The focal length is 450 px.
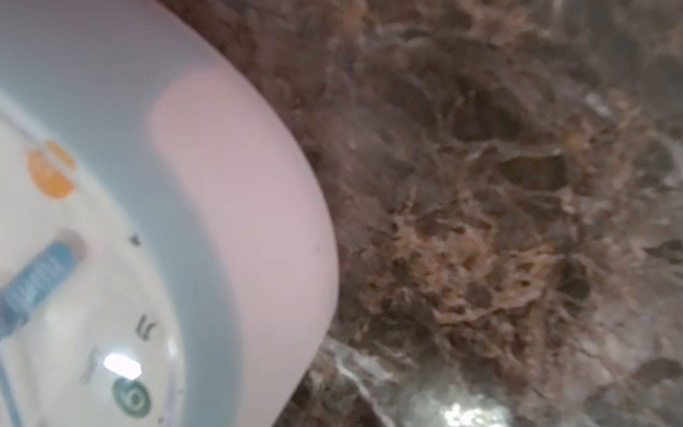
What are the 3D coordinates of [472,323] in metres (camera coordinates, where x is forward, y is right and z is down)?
(0.086, 0.026, 0.021)

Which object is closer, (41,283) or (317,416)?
(41,283)

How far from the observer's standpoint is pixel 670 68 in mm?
68

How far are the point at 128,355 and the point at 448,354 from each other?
59 mm

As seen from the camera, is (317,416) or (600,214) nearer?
(600,214)

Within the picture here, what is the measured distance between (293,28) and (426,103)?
0.026 metres

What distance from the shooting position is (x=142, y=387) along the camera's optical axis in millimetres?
71

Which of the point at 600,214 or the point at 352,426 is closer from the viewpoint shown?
the point at 600,214

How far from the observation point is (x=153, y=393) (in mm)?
70

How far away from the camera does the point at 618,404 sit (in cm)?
8.1

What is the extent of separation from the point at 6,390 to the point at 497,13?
102mm

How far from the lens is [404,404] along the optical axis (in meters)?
0.094

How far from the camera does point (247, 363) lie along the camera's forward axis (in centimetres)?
6.3

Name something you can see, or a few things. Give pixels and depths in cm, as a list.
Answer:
- pale round alarm clock (26,263): 7.1 cm

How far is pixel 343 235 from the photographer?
0.293 feet

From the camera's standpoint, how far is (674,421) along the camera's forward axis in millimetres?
78

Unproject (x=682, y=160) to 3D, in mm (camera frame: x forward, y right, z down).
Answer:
(70, 56, -8)

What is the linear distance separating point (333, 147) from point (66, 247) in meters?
0.045
